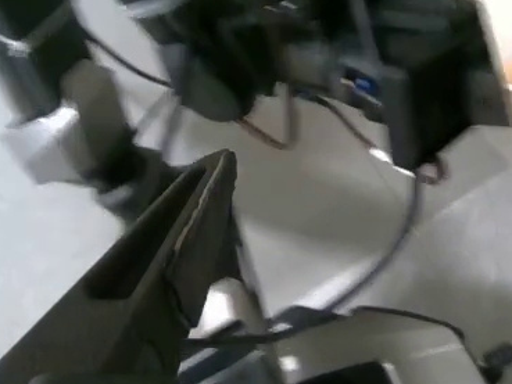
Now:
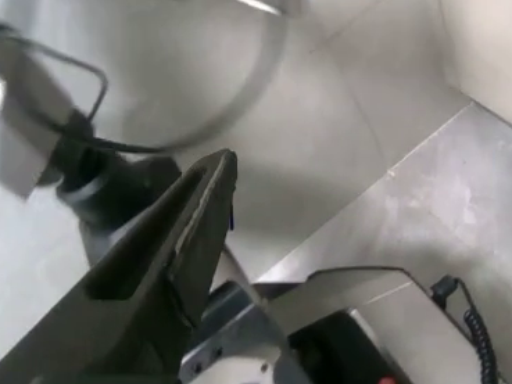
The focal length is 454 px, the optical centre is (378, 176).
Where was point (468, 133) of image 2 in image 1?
out of view
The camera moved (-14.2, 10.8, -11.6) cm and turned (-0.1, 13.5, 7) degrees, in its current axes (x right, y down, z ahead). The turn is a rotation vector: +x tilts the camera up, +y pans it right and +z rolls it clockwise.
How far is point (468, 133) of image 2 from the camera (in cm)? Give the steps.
Match in image 1: out of view, so can't triangulate
Depth ≈ 102.2 cm
